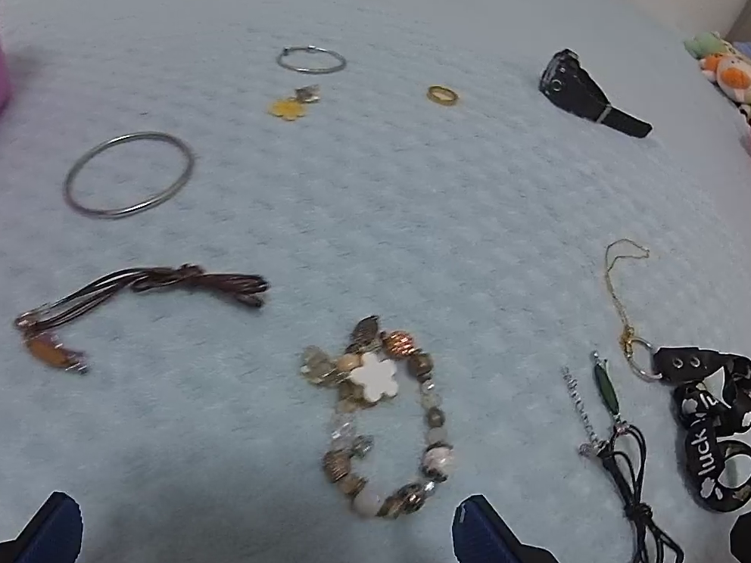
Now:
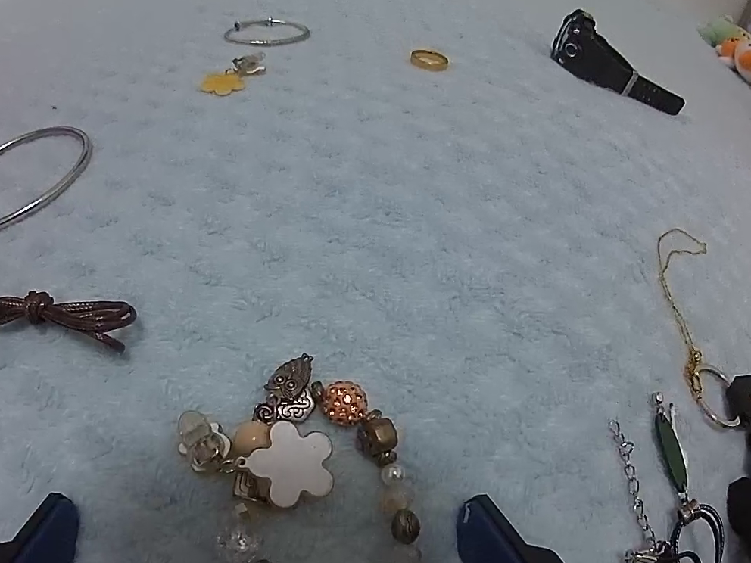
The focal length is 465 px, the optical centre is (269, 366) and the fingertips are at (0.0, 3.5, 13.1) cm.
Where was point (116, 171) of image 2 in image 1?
[221, 178]
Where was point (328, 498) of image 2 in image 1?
[394, 399]
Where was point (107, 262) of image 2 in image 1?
[233, 247]
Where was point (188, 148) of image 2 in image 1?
[275, 165]
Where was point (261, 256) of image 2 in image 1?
[337, 250]
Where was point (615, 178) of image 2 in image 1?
[579, 200]
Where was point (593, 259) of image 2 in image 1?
[556, 261]
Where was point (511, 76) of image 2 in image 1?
[506, 110]
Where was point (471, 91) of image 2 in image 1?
[475, 126]
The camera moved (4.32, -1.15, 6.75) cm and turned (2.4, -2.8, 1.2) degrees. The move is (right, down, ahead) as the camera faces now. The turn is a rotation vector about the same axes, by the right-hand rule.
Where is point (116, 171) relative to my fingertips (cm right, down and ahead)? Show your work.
Same point in image 1: (221, 178)
Lens distortion: too large to triangulate
Depth by eye ≈ 16.3 cm
Right of the camera ≈ -6.0 cm
Down from the camera ≈ -7.6 cm
Offset = (right, down, depth) - fingertips = (-6.0, -7.6, 16.3) - (0.0, 3.5, 13.1) = (-6.0, -11.1, 3.2) cm
Would closing now pinch that exact spot? no
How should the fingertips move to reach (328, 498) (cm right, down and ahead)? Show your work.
Same point in image 1: (394, 399)
Lens distortion: small
Without the rotation = (394, 399) rotated by (-2.4, 2.8, -1.2) degrees = (420, 416)
Shift in x = 420 - 328 = 92 px
Pixels from centre = 420 - 269 = 151 px
Depth = (focal length * move right - pixels from centre * move ahead) / shift = (465 * 4.32 - 151 * 6.75) / 92 = (2008.8 - 1019.25) / 92 = 989.55 / 92 = 10.8 cm
Right of the camera = (x - centre x) * depth / focal length = (328 - 269) * 10.8 / 465 = 1.4 cm
Down from the camera = (y - centre y) * depth / focal length = (498 - 366) * 10.8 / 465 = 3.1 cm
Offset = (right, down, depth) - fingertips = (1.4, 3.1, 10.8) - (0.0, 3.5, 13.1) = (1.4, -0.4, -2.3) cm
Would closing now pinch that exact spot? yes
